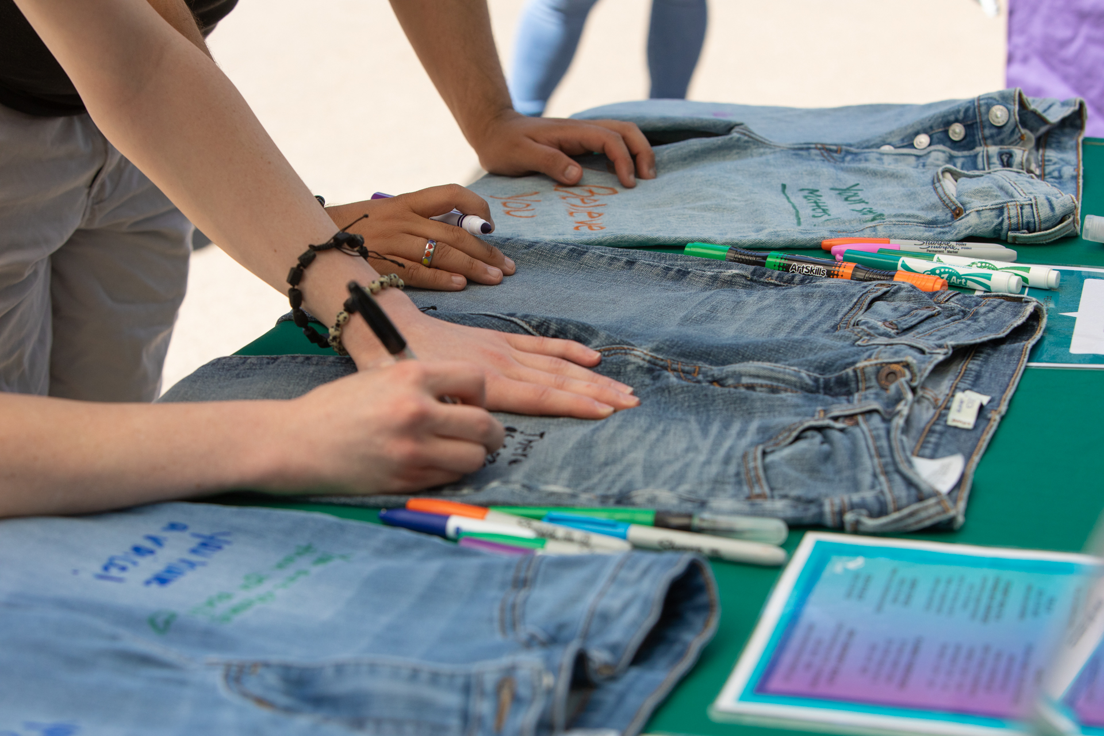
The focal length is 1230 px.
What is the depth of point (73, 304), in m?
1.186
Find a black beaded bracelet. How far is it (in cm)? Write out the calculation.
Location: (308, 259)
Edges: (296, 326), (363, 214)
Size in pixels = sqrt((363 - 296)^2 + (326 - 214)^2) = 131 px
True size ≈ 8.2 cm
Depth = focal length * true size / size in pixels = 1230 * 8.2 / 131 = 77.0 cm
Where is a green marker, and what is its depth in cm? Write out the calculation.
Location: (671, 520)
Edges: (490, 506), (788, 531)
Size in pixels = sqrt((788 - 490)^2 + (531 - 506)^2) = 299 px
True size ≈ 15.0 cm
Depth = focal length * true size / size in pixels = 1230 * 15.0 / 299 = 61.7 cm
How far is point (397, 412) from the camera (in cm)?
62.2
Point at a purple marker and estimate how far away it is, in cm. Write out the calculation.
Location: (933, 249)
Edges: (831, 247), (1015, 252)
Size in pixels = sqrt((1015 - 831)^2 + (252 - 247)^2) = 184 px
True size ≈ 13.4 cm
Depth = focal length * true size / size in pixels = 1230 * 13.4 / 184 = 89.6 cm
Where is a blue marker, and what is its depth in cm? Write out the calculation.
Location: (676, 540)
Edges: (545, 517), (786, 558)
Size in pixels = sqrt((786 - 545)^2 + (558 - 517)^2) = 244 px
True size ≈ 12.1 cm
Depth = focal length * true size / size in pixels = 1230 * 12.1 / 244 = 61.0 cm
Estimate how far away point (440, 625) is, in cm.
55.2
